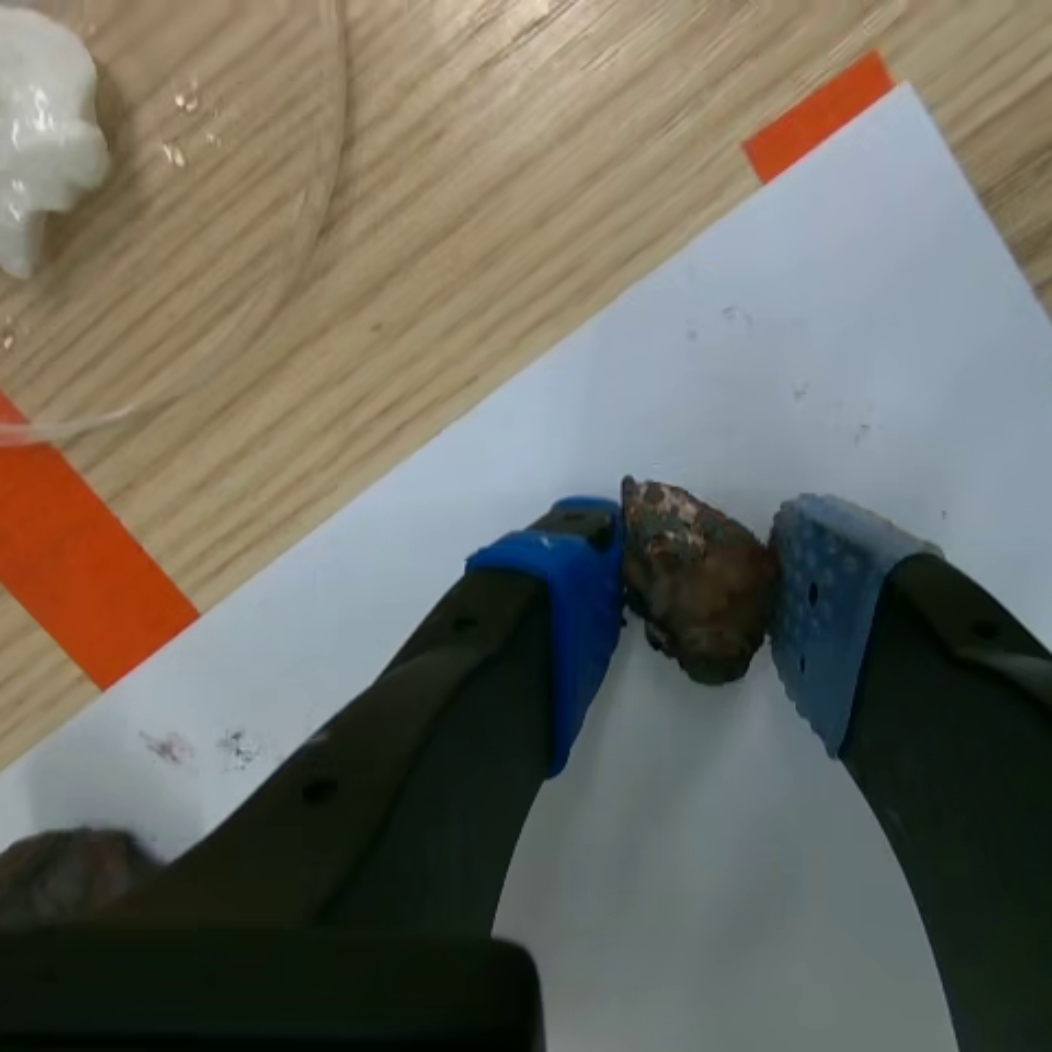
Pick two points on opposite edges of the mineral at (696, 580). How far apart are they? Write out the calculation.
Physical size ~ 2.3 cm
Edge pixels: (623, 580), (779, 580)
Size in the image = 779 - 623 = 156 px
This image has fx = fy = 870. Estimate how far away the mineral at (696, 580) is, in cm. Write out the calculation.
Distance = focal length * physical size / size in the image = 870 * 2.3 / 156 = 12.8 cm
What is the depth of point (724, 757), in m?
0.13
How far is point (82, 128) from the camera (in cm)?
9.7
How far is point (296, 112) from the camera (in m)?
0.11
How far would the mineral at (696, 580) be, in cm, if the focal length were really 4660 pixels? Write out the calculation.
Distance = focal length * physical size / size in the image = 4660 * 2.3 / 156 = 68.7 cm
